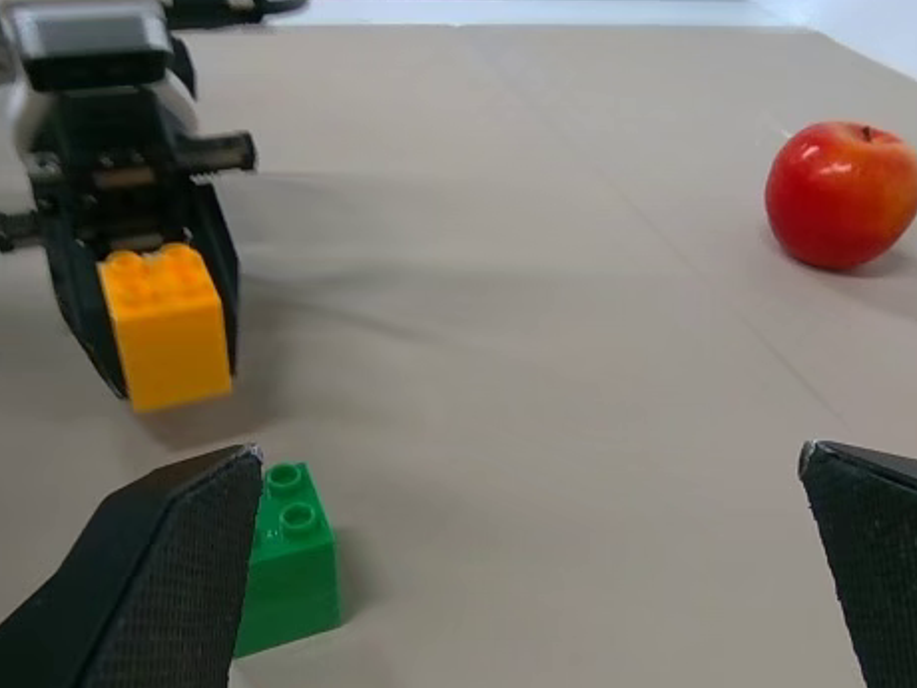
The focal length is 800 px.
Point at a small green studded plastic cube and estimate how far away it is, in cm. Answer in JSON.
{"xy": [294, 589], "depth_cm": 21.4}
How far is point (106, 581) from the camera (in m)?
0.07
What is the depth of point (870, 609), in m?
0.09
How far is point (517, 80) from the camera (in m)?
0.64
